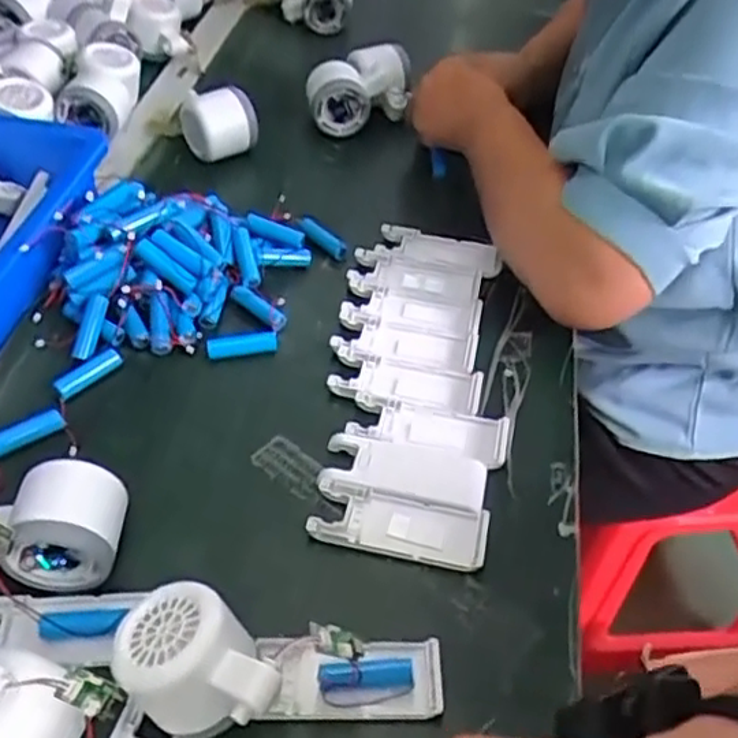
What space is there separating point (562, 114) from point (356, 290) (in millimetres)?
281

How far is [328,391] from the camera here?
55.7 centimetres

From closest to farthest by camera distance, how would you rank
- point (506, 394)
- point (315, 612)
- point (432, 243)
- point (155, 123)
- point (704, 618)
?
point (315, 612) → point (506, 394) → point (432, 243) → point (155, 123) → point (704, 618)

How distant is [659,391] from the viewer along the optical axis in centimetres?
71.4

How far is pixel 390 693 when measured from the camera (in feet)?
1.335

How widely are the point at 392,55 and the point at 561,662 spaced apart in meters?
0.632

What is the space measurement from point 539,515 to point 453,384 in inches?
4.59

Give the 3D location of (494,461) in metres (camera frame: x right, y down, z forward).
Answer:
(0.081, 0.060, 0.514)

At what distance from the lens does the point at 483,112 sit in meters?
0.647

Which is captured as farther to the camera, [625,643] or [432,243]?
[625,643]

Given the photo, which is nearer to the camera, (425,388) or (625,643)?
(425,388)

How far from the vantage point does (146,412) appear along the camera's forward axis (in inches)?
21.60

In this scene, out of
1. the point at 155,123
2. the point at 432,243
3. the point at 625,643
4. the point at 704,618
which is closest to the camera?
the point at 432,243

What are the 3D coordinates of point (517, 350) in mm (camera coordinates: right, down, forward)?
(112, -14, 598)

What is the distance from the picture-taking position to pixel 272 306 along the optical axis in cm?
60.9

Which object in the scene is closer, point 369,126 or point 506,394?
point 506,394

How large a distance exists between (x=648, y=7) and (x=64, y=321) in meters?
0.475

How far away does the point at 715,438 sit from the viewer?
0.723 metres

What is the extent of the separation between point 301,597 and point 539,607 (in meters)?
0.138

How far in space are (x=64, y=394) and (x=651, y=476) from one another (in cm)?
52.3

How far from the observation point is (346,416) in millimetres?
541

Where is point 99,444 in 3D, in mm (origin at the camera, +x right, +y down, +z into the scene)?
(-174, 49, 511)

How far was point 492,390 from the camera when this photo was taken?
58.3 centimetres
